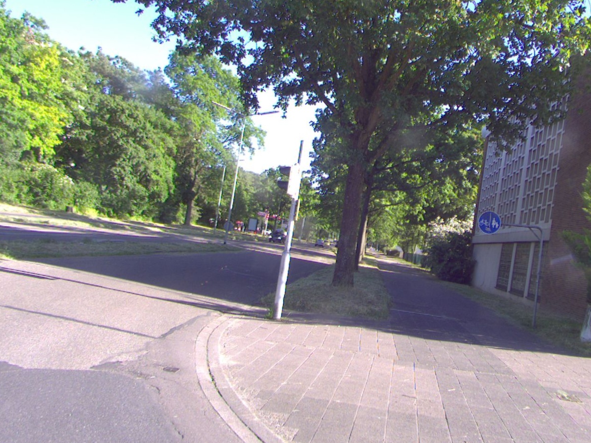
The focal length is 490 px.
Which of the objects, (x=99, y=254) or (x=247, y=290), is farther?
(x=99, y=254)

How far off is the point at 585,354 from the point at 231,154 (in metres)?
66.9

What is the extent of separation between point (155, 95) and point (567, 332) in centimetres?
7159

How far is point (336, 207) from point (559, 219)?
40.0 meters

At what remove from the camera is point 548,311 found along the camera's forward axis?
16.6 metres

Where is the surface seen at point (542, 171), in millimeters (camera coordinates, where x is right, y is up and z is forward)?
(10659, 2110, 20271)

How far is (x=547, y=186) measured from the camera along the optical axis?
62.8 feet

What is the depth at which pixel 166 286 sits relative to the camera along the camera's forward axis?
12250 millimetres

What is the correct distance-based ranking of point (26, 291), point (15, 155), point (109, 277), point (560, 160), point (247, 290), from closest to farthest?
point (26, 291) → point (109, 277) → point (247, 290) → point (560, 160) → point (15, 155)

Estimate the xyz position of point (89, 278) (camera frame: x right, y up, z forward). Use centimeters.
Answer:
(-445, -122, 1150)

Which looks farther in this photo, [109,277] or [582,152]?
[582,152]

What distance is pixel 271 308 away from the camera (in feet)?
36.8

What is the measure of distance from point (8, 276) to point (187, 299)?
322 cm

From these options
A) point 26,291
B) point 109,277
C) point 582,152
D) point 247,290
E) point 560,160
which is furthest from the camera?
point 560,160

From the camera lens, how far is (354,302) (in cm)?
1197

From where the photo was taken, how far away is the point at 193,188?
68.6m

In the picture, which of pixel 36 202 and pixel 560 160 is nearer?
pixel 560 160

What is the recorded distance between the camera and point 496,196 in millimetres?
27622

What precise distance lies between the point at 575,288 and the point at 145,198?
50398 millimetres

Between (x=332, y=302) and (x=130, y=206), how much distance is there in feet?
150

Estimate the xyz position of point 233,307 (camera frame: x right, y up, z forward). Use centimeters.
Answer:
(-129, -176, 1075)

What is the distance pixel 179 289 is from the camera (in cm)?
1220

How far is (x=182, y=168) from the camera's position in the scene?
222ft
